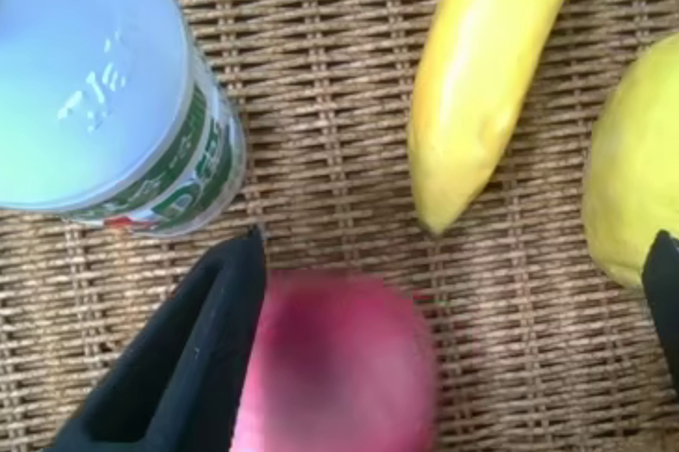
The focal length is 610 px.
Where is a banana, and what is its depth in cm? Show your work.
Position in the image: (488, 54)
Edges: (423, 53), (525, 93)
Span in pixels = √((525 − 423)² + (93 − 53)²) = 110 px
Physical span ≈ 3.3 cm
Distance from the camera = focal length × physical span ÷ span in pixels = 610 × 3.3 ÷ 110 = 18.3 cm
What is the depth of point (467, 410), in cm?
20.8
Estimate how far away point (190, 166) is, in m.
0.123
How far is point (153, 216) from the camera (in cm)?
13.3
